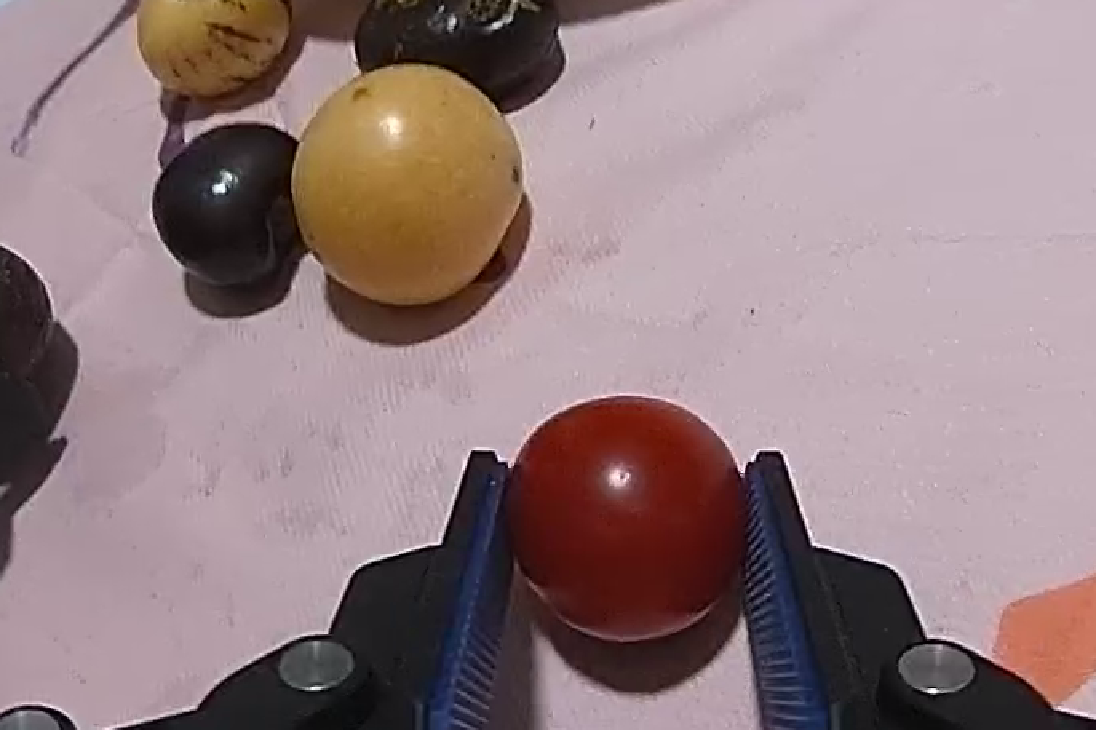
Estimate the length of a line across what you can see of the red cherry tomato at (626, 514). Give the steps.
Actual size ≈ 3.0 cm
Opposite edges: (626, 396), (626, 641)
Apparent size = 641 − 396 = 245 px
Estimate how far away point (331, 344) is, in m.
0.172
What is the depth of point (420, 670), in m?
0.080
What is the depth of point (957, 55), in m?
0.184
